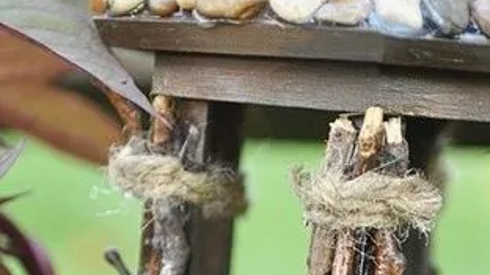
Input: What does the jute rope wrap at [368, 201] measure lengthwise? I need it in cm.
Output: 4.8 centimeters or so.
